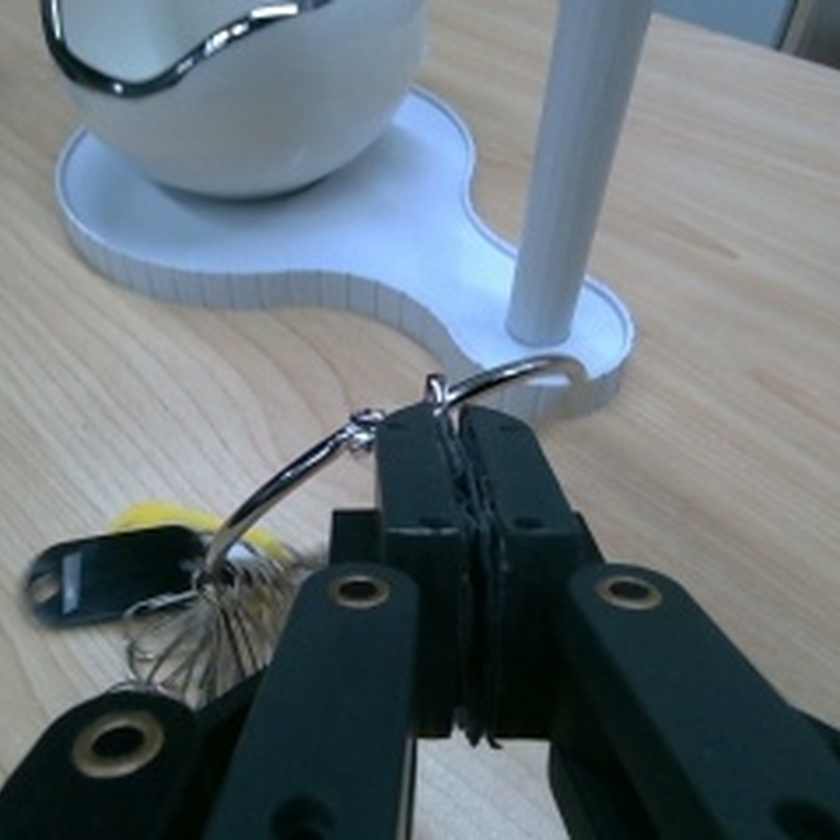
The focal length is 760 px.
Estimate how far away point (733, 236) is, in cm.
29.3
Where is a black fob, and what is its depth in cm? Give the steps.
Pixel: (96, 572)
Endpoints: (24, 593), (196, 564)
Span in the image = sqrt((196 - 24)^2 + (593 - 564)^2) = 174 px
Actual span ≈ 4.3 cm
Depth = focal length * actual span / span in the image = 760 * 4.3 / 174 = 18.8 cm
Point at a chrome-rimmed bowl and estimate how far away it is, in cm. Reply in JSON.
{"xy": [243, 78], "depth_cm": 22.4}
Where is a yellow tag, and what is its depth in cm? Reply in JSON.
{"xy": [145, 516], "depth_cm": 20.4}
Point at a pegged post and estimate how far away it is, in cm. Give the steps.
Pixel: (575, 166)
Endpoints: (535, 160), (607, 178)
Span in the image = sqrt((607 - 535)^2 + (178 - 160)^2) = 74 px
Actual span ≈ 1.9 cm
Depth = focal length * actual span / span in the image = 760 * 1.9 / 74 = 19.5 cm
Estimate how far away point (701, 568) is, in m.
0.193
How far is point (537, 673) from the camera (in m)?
0.079
